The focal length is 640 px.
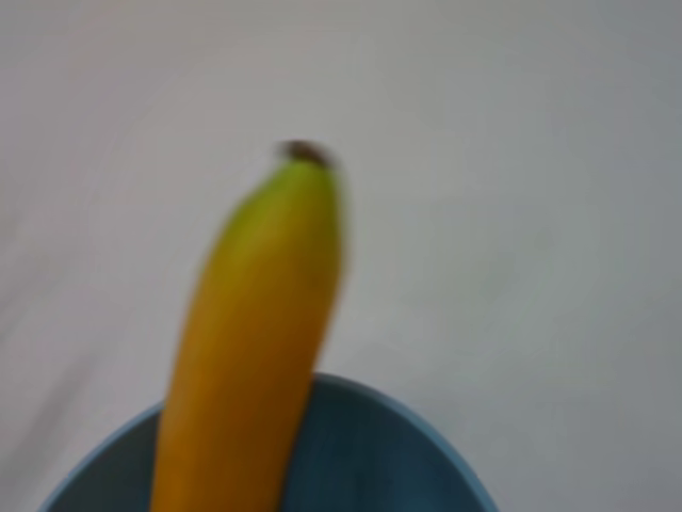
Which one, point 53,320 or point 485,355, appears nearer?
point 485,355

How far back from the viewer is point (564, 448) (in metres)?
0.235

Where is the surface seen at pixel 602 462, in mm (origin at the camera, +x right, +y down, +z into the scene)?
(89, 72, 229)

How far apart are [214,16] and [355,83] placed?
0.171 m

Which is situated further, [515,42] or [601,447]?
[515,42]

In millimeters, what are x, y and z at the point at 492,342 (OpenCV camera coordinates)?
(60, 36, 269)

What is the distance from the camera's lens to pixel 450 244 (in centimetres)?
30.9

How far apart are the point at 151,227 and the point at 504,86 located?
0.714 feet

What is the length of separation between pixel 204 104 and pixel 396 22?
0.142 meters

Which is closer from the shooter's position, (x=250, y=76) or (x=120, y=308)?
(x=120, y=308)

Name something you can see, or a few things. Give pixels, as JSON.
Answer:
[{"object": "banana", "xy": [257, 340]}, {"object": "bowl", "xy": [372, 459]}]

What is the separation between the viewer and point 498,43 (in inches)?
15.73

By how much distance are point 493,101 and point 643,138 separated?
0.083 metres

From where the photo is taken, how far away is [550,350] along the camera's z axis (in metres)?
0.261

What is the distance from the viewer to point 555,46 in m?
0.383

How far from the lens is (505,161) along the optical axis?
33.4 centimetres

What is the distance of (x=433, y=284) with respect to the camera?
29.7cm

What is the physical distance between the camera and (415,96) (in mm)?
387
